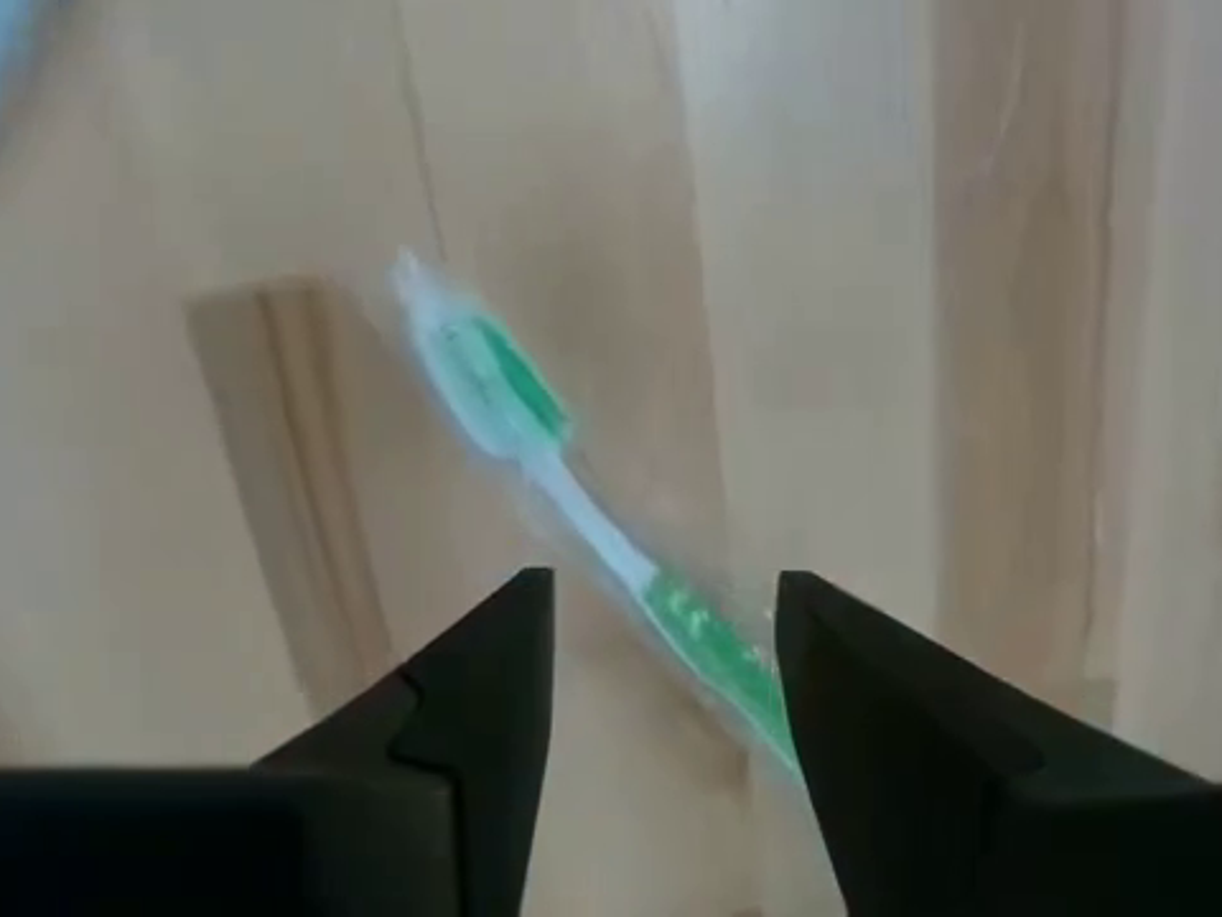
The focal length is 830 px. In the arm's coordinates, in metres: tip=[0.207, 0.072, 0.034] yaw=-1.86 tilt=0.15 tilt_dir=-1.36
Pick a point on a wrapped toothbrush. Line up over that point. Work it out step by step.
Wrapped toothbrush: at (566, 497)
Going straight down, the gripper lands at: (607, 485)
Gap right in the picture ≈ -0.008 m
Gap up in the picture ≈ -0.002 m
Picture right, in the arm's axes = (cos(yaw), sin(yaw)) = (cos(-1.86), sin(-1.86)) = (-0.285, -0.958)
Picture up, in the arm's axes = (-sin(yaw), cos(yaw)) = (0.958, -0.285)
Move = gap right × picture right + gap up × picture up = -0.008 × (-0.285, -0.958) + (-0.002) × (0.958, -0.285) = (0.000, 0.008) m
Goal = tip + move = (0.207, 0.072) + (0.000, 0.008) = (0.207, 0.080) m
Length of the move = √(0.000² + 0.008²) = 0.008 m
Lined up already (within 0.02 m)? 0.008 < 0.02, so yes
